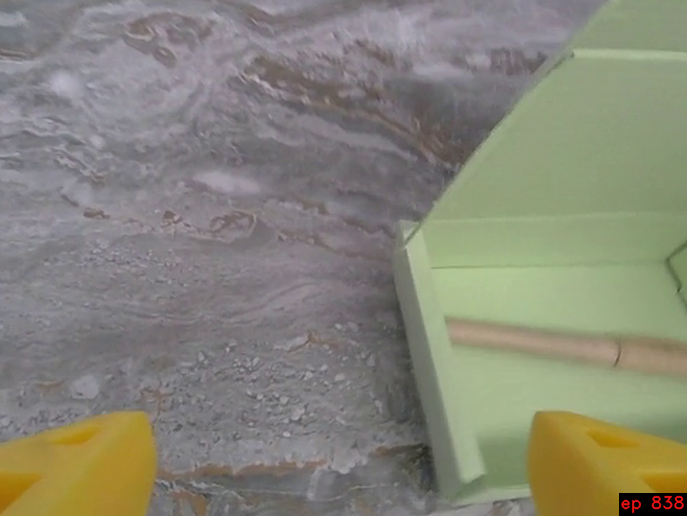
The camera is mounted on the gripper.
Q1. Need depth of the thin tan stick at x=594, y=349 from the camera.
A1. ~24.5cm

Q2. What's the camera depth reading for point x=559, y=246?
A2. ~25.6cm

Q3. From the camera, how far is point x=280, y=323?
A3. ~24.1cm

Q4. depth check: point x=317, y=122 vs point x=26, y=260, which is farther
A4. Point x=317, y=122

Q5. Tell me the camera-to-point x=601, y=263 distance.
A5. ~27.8cm

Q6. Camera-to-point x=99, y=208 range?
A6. ~25.6cm

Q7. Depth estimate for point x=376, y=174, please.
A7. ~29.1cm

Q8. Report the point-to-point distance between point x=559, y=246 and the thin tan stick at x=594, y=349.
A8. ~4.8cm

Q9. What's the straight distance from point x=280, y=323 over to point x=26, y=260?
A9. ~11.4cm

